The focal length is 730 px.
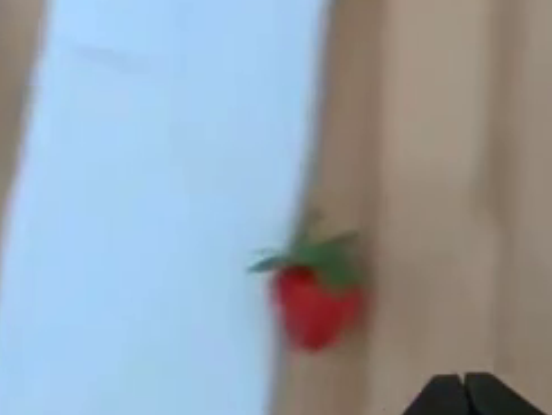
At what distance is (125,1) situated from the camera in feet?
1.017

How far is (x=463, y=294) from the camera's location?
25.2 cm

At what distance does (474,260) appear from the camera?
253 mm

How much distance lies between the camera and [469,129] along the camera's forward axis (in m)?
0.262

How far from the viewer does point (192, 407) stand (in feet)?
0.894

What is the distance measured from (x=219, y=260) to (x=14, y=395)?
101mm

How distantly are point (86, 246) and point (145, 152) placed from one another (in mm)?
44

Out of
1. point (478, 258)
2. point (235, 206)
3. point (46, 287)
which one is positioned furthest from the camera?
point (46, 287)

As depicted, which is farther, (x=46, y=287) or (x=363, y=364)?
(x=46, y=287)

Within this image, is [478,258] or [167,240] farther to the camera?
[167,240]

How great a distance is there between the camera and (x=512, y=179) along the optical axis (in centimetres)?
25.3

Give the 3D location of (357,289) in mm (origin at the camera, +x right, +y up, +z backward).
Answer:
(29, -29, -252)

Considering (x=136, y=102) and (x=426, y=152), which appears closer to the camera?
(x=426, y=152)

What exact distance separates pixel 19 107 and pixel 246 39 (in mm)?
108

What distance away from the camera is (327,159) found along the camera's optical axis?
0.280 meters

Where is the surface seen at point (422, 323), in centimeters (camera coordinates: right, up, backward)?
(5.3, -4.2, -25.5)

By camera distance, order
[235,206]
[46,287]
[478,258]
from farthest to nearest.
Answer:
1. [46,287]
2. [235,206]
3. [478,258]

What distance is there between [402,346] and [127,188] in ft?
0.408

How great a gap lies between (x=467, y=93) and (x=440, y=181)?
0.111 feet

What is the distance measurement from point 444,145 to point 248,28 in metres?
0.088

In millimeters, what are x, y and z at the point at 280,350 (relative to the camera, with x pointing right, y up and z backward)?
(2, -54, -272)

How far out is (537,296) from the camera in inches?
9.55

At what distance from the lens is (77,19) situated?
31.6cm
